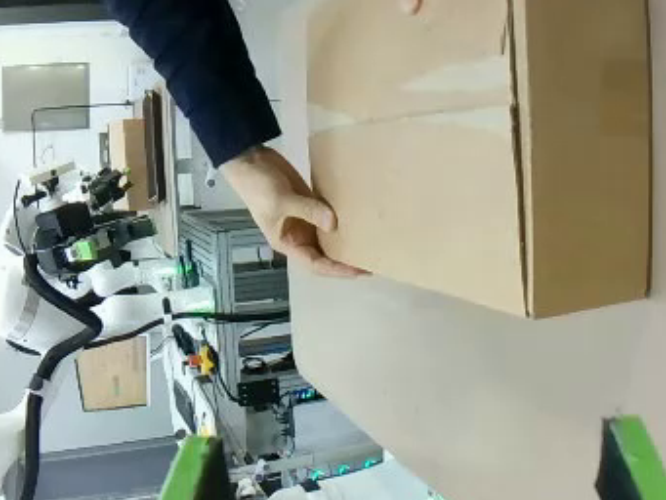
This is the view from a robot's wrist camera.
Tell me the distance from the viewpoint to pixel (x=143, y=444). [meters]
5.709

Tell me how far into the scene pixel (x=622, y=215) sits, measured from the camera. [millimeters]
411

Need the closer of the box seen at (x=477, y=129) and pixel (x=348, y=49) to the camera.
box seen at (x=477, y=129)

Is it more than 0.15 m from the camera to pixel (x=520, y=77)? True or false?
True

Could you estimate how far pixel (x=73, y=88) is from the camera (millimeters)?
5367

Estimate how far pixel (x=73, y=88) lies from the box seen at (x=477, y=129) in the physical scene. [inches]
219.0

